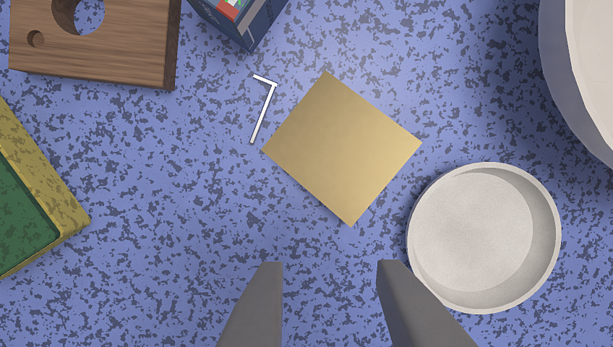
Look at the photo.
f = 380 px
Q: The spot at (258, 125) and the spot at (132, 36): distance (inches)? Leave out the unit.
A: 3.0
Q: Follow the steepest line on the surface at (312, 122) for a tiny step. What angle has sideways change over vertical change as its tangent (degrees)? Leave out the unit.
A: 70
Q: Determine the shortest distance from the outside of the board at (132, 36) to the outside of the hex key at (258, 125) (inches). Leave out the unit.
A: 1.7
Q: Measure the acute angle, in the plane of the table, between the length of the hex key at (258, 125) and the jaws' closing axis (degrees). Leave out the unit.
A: 68
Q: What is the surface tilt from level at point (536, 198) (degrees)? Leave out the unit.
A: 74
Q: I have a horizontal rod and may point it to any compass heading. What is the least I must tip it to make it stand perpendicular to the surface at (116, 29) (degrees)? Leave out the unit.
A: 90
